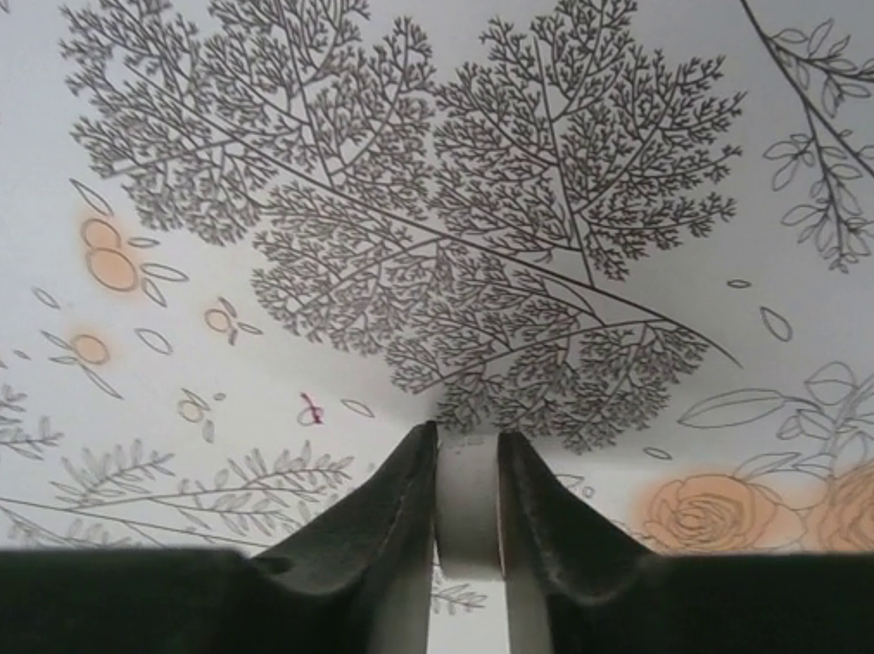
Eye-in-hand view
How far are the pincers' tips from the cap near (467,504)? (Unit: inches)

0.6

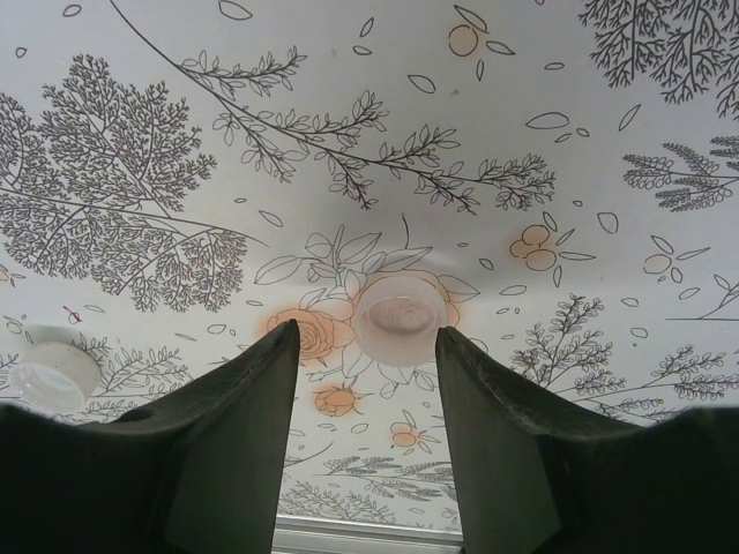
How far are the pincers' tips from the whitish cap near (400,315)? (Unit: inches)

0.9

